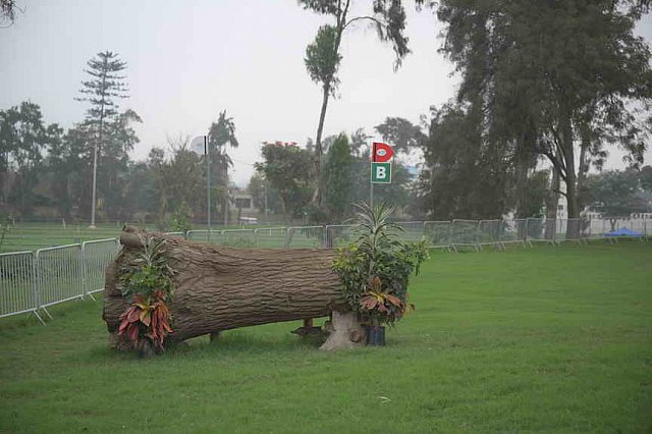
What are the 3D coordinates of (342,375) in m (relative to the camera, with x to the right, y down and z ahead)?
(0.17, 1.58, 7.01)

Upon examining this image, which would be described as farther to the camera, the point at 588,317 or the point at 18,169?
the point at 18,169

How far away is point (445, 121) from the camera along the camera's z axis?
136 ft

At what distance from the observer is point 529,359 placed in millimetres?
7438

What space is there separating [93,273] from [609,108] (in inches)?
1228

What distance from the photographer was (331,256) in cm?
922

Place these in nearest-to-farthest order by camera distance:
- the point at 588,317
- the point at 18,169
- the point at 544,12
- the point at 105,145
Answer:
the point at 588,317 → the point at 544,12 → the point at 18,169 → the point at 105,145

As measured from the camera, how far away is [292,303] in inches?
349

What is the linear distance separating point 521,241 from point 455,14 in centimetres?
1576

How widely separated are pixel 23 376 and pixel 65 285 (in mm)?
5787

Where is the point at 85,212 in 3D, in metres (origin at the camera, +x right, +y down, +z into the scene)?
(-22.63, -0.43, 65.88)

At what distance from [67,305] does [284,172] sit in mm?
32555

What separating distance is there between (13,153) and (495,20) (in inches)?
1629

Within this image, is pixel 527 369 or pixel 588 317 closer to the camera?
pixel 527 369

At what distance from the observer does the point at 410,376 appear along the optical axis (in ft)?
22.5

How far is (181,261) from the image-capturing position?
8758 mm

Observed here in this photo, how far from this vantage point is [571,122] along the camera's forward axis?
125 ft

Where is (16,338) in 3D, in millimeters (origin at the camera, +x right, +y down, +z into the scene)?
(-4630, 1823, 10500)

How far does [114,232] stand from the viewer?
4503cm

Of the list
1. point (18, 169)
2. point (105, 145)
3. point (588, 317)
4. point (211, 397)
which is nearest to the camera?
point (211, 397)

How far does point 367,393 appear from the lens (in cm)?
634

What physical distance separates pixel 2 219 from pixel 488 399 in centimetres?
1501
